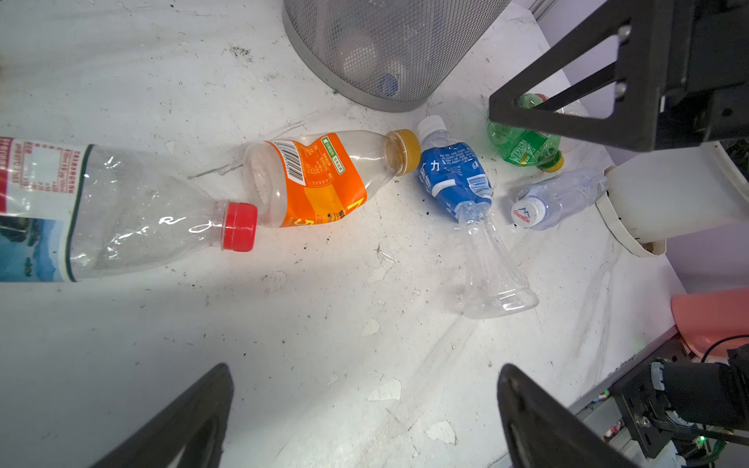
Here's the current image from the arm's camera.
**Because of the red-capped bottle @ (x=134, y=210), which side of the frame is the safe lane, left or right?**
right

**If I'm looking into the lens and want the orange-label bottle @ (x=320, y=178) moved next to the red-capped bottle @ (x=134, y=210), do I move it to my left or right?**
right

